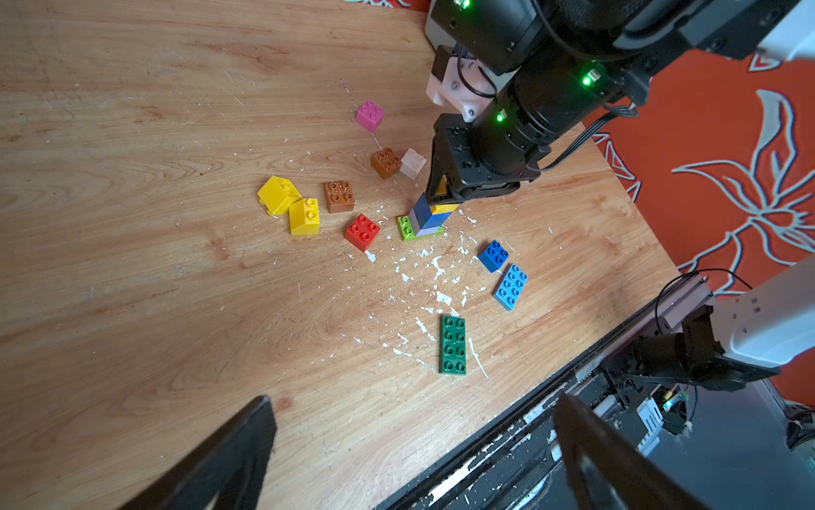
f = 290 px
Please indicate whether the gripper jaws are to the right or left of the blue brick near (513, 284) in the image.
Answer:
left
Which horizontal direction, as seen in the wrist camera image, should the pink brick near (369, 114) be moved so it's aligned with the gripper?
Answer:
right
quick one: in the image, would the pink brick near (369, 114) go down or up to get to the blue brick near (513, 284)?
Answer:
down
